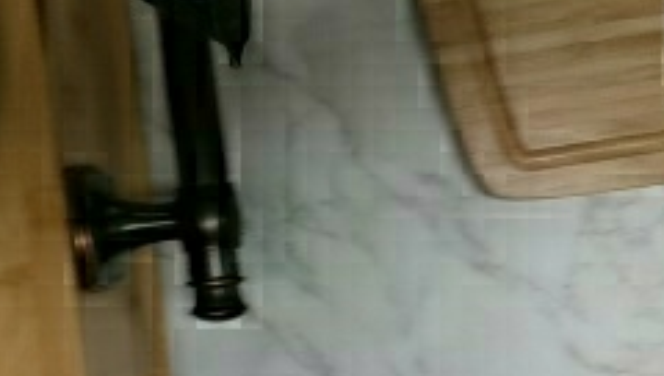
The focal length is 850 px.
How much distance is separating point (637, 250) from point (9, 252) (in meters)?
0.29

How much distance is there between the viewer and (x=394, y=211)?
0.43 metres

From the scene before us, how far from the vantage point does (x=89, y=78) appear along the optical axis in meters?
0.38

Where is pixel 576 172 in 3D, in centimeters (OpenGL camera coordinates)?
(11.6, 0.7, -41.3)

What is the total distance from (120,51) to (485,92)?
7.02 inches

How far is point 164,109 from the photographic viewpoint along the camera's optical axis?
43.8cm

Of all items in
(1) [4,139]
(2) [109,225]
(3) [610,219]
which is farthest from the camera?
(3) [610,219]

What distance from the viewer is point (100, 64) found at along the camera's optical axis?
1.290 ft

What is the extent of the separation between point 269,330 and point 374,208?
82 mm

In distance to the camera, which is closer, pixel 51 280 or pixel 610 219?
pixel 51 280

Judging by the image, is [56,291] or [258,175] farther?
[258,175]

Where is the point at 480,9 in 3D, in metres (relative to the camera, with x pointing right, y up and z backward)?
(0.070, 0.084, -0.414)

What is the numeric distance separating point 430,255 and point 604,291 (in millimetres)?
86

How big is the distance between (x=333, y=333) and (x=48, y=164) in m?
0.18

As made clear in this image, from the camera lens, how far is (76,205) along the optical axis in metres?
0.32

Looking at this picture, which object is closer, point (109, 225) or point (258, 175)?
point (109, 225)

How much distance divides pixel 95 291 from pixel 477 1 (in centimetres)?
22.2

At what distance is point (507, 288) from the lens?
428 mm

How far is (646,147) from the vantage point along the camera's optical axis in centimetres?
41.4

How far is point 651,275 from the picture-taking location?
42.4 cm

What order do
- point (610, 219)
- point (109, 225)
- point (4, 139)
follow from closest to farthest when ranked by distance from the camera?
point (4, 139)
point (109, 225)
point (610, 219)

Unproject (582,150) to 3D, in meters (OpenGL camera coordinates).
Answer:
(0.118, 0.017, -0.413)

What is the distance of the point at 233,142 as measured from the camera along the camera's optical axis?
0.44m
